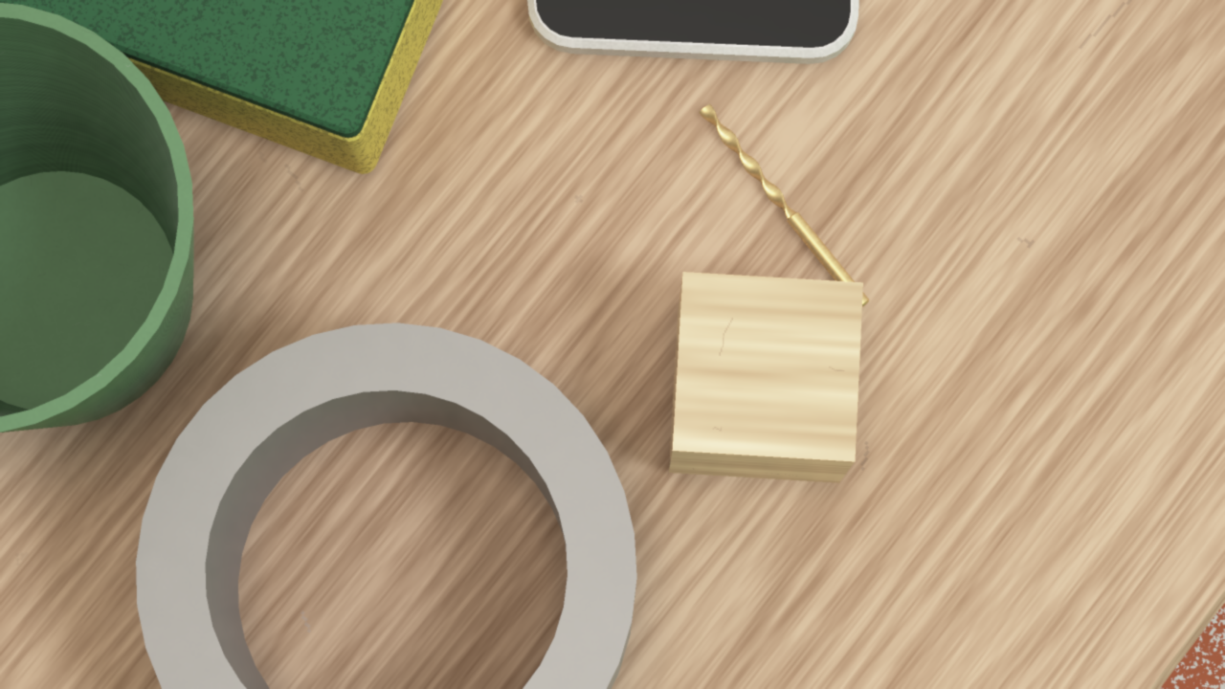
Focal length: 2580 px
the spot at (223, 464) distance from viewpoint - 21.4 inches.
the spot at (1095, 451) / the block at (766, 377) distance - 3.5 inches.
the block at (766, 377) depth value - 21.9 inches.
depth to the spot at (162, 148) - 21.0 inches.
the spot at (338, 55) distance from lens - 22.3 inches.
the spot at (251, 26) depth - 22.4 inches.
